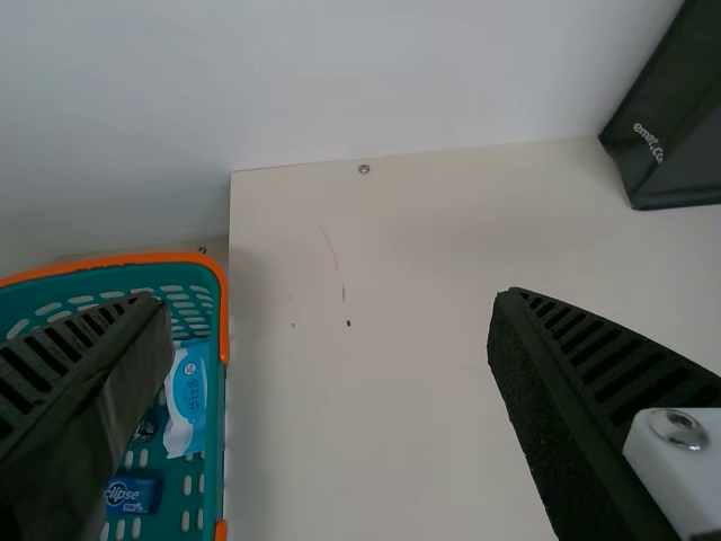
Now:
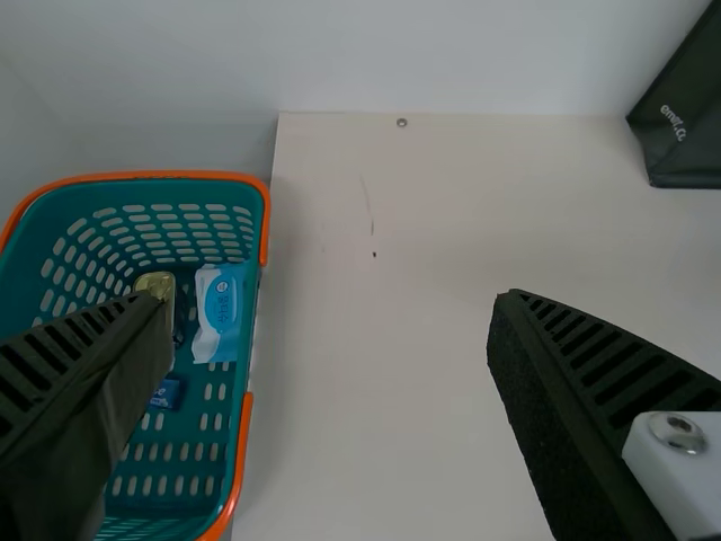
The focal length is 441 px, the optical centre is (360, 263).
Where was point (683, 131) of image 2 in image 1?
[660, 150]
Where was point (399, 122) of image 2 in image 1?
[361, 168]
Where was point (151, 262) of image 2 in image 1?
hidden
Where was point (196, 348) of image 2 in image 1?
[168, 442]
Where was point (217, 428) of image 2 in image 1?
[200, 527]
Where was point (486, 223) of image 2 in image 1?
[465, 272]
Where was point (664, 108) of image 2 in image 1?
[637, 126]
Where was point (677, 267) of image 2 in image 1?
[673, 297]
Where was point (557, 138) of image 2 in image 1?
[529, 166]
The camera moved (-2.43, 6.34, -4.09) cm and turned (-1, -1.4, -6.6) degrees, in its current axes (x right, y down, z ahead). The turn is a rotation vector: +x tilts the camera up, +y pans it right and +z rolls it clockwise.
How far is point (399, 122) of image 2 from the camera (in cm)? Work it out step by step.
Match in image 1: (361, 168)
Lens distortion: small
Without the rotation = (361, 168) rotated by (1, 1.4, 6.6) degrees = (383, 161)
Shift in y = 161 − 122 = 39 px
Pixels from centre = 161 − 263 = -102 px
Depth = (focal length × move down − pixels from centre × move ahead) / shift = (441 × 6.34 − (-102) × (-4.09)) / 39 = (2795.94 − 417.18) / 39 = 2378.76 / 39 = 61.0 cm
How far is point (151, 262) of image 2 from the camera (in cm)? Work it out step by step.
Match in image 1: hidden, so can't triangulate
Depth ≈ 62.5 cm
